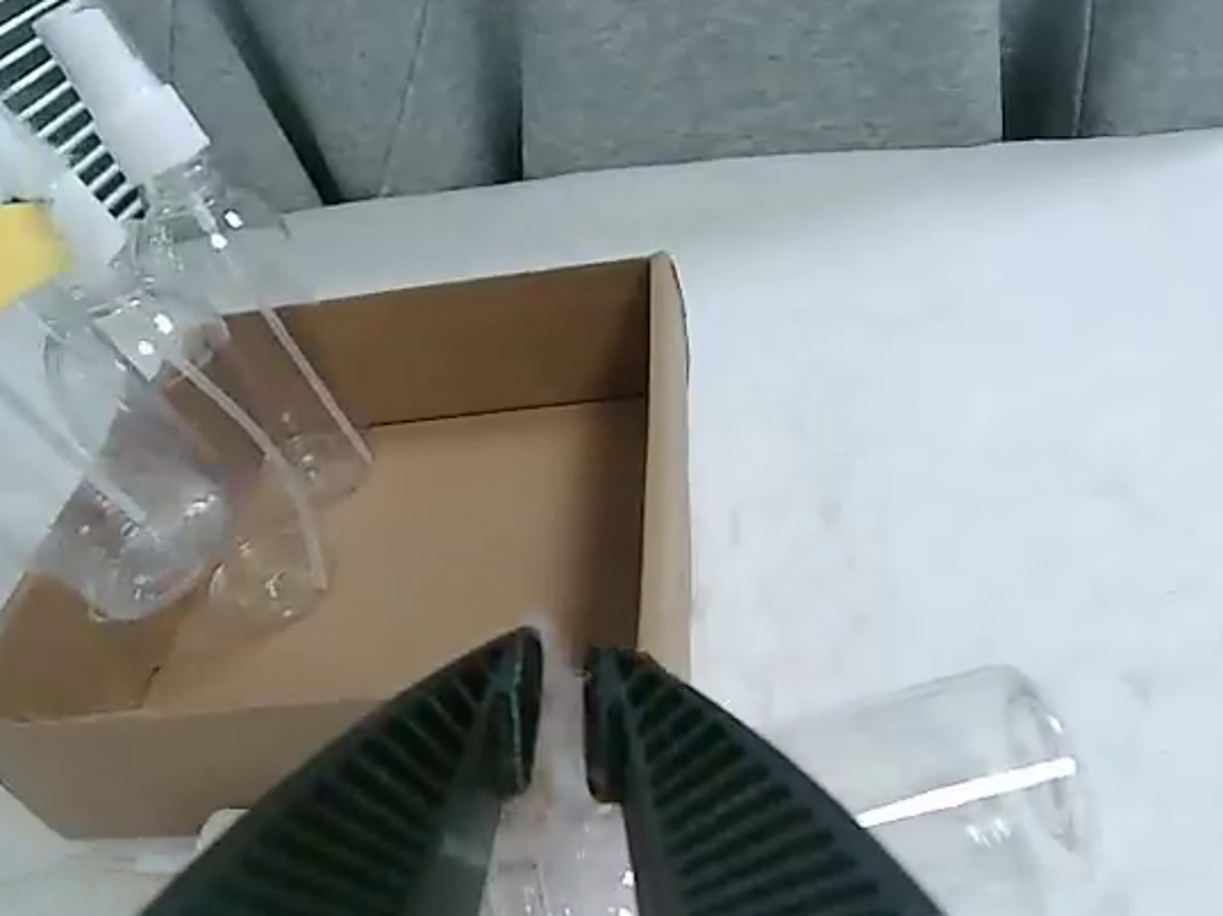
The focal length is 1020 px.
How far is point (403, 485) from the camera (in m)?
0.340
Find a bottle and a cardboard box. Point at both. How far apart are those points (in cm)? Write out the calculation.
Bottle: at (212, 237), depth ≈ 28.4 cm
Cardboard box: at (519, 403), depth ≈ 35.7 cm
Gap in the image plane ≈ 8.7 cm
Depth gap = 35.7 - 28.4 = 7.3 cm
Straight-line distance = sqrt(gap in the image plane^2 + depth gap^2) = sqrt(8.7^2 + 7.3^2) = 11.4 cm
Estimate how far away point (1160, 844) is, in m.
0.214
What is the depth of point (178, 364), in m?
0.256
